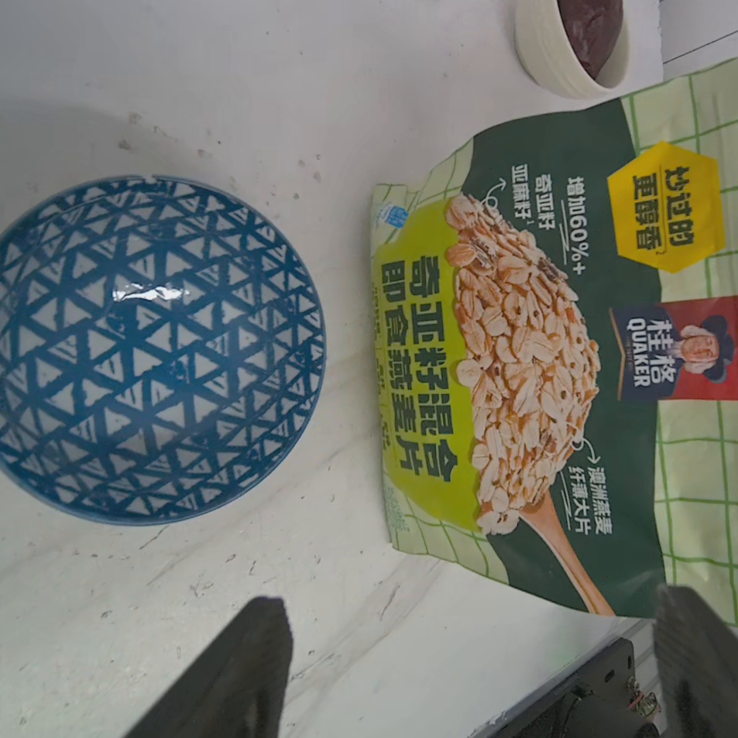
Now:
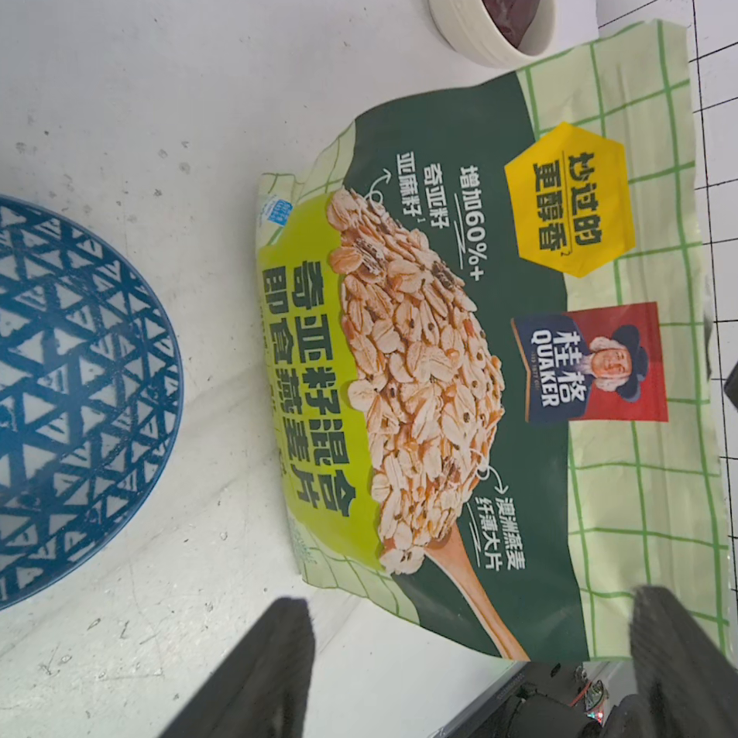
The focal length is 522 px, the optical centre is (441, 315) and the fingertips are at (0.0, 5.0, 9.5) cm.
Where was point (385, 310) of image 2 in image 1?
[494, 299]
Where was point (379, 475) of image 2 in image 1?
[480, 444]
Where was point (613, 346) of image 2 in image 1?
[702, 333]
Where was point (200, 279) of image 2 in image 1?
[324, 272]
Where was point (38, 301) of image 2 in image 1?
[213, 277]
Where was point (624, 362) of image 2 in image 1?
[712, 347]
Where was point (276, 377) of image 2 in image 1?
[388, 358]
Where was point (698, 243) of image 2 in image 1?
out of view
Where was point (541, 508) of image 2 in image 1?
[630, 477]
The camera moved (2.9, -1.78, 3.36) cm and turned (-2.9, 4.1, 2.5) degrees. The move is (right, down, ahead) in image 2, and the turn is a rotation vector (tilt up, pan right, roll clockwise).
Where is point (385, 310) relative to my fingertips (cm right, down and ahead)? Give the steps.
Match in image 1: (494, 299)
Lens distortion: small
With the camera's turn undone = (494, 299) rotated by (2.9, -4.1, -2.5) degrees = (455, 271)
Disparity in x = 455 - 385 = 70 px
Pixels from centre = 455 - 441 = 14 px
Depth = (focal length · move right - pixels from centre · move ahead) / disparity = (522 · 2.9 - 14 · 3.36) / 70 = (1513.8 - 47.04) / 70 = 1466.76 / 70 = 21.0 cm
Right of the camera = (x - centre x) · depth / focal length = (385 - 441) · 21.0 / 522 = -2.3 cm
Down from the camera = (y - centre y) · depth / focal length = (310 - 315) · 21.0 / 522 = -0.2 cm
From the fingertips = (right, down, depth) - fingertips = (-2.3, -0.2, 21.0) - (0.0, 5.0, 9.5) = (-2.3, -5.2, 11.5) cm
Between the fingers? no
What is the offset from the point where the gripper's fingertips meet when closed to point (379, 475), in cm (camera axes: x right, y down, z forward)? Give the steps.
Match in image 1: (480, 444)
Lens distortion: small
With the camera's turn undone = (480, 444) rotated by (2.9, -4.1, -2.5) degrees = (447, 415)
Disparity in x = 447 - 379 = 68 px
Pixels from centre = 447 - 441 = 6 px
Depth = (focal length · move right - pixels from centre · move ahead) / disparity = (522 · 2.9 - 6 · 3.36) / 68 = (1513.8 - 20.16) / 68 = 1493.64 / 68 = 22.0 cm
Right of the camera ≈ -2.6 cm
Down from the camera ≈ 6.3 cm
From the fingertips = (right, down, depth) - fingertips = (-2.6, 6.3, 22.0) - (0.0, 5.0, 9.5) = (-2.6, 1.3, 12.5) cm
Between the fingers? no
